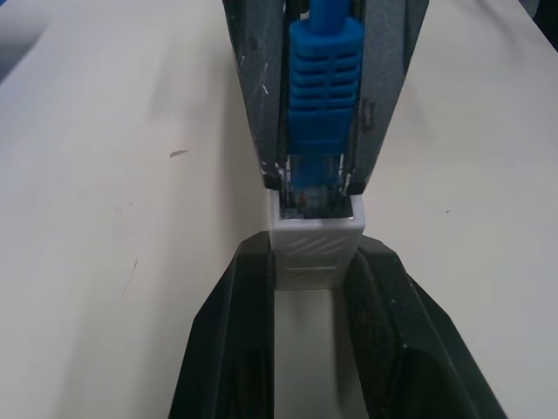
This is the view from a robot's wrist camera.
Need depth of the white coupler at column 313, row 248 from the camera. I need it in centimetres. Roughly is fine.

8cm from the camera.

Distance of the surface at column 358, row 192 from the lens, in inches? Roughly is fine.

The camera is 3in from the surface at column 358, row 192.

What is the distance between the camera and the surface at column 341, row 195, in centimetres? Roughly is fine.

7cm from the camera.

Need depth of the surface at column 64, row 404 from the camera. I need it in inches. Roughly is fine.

I'd estimate 3in.

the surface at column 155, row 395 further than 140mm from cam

no

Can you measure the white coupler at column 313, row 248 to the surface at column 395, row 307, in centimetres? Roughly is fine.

That's roughly 2cm.

